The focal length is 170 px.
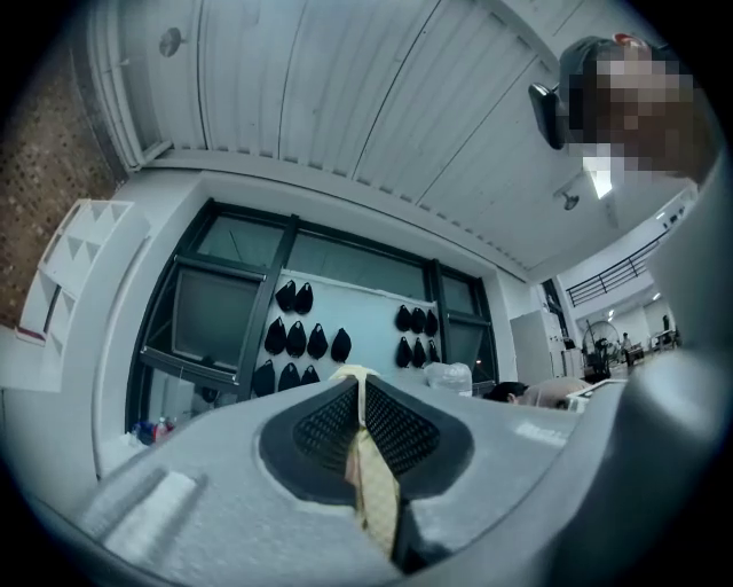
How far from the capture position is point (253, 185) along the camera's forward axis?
4.112ft

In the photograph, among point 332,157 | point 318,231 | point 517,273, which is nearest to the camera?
point 332,157

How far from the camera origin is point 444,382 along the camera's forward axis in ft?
3.096

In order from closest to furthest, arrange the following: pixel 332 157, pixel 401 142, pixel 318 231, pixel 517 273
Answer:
1. pixel 401 142
2. pixel 332 157
3. pixel 318 231
4. pixel 517 273

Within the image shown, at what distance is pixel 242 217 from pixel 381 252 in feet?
5.152

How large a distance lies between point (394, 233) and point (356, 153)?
0.854 m

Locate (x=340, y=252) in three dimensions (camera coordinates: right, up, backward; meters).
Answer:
(-0.217, 0.393, -1.806)

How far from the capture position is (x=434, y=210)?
5.755ft

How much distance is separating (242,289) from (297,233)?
30.74 inches

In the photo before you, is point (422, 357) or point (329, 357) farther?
point (422, 357)

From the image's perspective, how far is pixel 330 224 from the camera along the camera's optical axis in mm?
1681

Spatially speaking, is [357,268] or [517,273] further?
[517,273]

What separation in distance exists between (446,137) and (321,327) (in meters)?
1.872

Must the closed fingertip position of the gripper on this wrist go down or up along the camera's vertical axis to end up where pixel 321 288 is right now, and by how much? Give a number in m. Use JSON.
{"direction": "up", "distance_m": 0.065}

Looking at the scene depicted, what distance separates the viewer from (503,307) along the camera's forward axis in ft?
6.175

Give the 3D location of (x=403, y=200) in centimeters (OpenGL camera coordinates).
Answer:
(45.1, 95.1, -168.5)

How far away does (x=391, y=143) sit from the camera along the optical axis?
3.865 ft

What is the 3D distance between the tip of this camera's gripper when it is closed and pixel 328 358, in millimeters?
1296

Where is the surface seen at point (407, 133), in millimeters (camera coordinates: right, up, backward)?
(369, 1252, -1081)

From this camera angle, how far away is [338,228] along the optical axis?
1.733m

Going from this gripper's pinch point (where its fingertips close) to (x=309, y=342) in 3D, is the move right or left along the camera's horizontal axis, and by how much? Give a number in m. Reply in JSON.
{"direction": "left", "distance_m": 0.396}

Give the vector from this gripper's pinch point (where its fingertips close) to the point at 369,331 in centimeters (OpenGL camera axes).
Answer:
(6.4, -31.7, -137.5)

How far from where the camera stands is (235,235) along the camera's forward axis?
1468mm

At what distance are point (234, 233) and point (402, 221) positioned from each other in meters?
1.722

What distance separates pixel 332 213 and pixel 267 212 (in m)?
0.680

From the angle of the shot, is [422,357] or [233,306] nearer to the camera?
[233,306]

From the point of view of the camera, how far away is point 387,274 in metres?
1.910
